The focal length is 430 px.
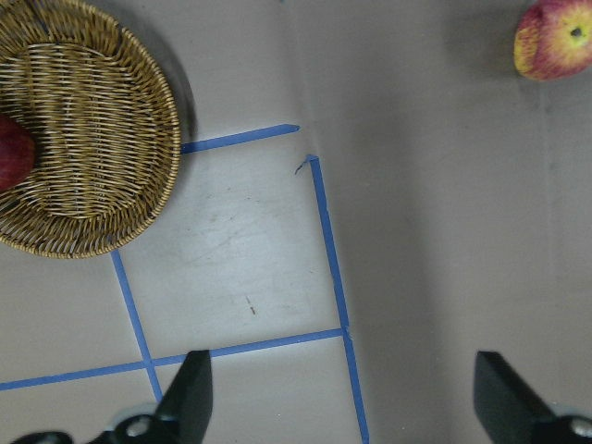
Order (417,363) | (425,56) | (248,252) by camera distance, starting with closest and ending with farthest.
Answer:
1. (425,56)
2. (248,252)
3. (417,363)

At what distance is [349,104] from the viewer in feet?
1.422

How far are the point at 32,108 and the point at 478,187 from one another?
46.2 centimetres

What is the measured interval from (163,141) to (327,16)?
200mm

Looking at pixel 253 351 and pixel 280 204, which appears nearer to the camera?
pixel 280 204

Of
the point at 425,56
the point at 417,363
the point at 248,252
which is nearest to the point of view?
the point at 425,56

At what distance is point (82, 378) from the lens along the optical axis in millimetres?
511

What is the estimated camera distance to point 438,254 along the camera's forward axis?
472 millimetres

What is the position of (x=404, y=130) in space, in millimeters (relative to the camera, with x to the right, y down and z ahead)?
(103, -93, 440)

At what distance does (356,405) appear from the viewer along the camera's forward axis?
1.689 feet

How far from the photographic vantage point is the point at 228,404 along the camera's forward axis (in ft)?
1.691

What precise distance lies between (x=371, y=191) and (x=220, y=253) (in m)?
0.176

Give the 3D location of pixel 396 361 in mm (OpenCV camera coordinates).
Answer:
(107, 162, 501)

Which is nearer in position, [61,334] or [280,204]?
[280,204]

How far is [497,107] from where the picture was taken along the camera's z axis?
1.428ft

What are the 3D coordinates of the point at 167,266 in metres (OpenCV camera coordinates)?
(-0.150, 0.050, 0.476)

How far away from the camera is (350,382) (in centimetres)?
50.8

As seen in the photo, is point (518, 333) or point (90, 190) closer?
point (90, 190)

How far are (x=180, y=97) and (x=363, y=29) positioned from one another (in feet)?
0.625

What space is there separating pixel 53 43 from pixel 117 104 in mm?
79

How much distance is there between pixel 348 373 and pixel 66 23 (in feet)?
1.528

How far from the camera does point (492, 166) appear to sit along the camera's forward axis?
1.479ft

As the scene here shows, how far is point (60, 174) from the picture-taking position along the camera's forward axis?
44.4 centimetres
